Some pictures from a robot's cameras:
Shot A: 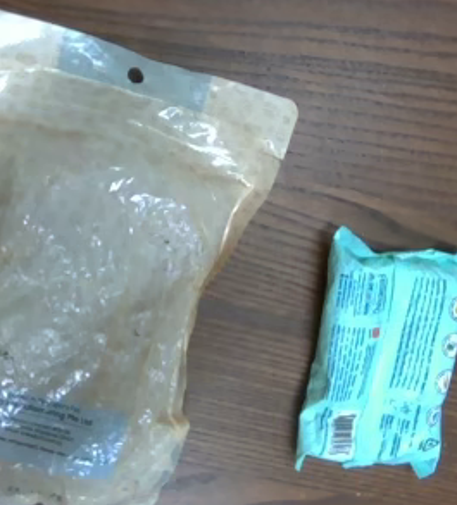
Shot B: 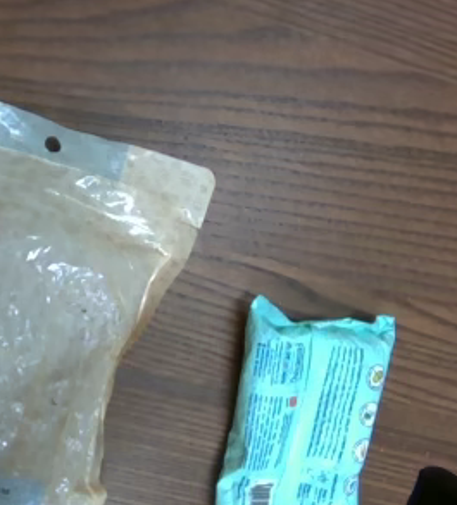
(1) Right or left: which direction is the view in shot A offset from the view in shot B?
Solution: left
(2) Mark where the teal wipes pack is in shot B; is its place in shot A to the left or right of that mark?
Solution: right
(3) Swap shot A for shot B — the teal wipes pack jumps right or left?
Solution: left
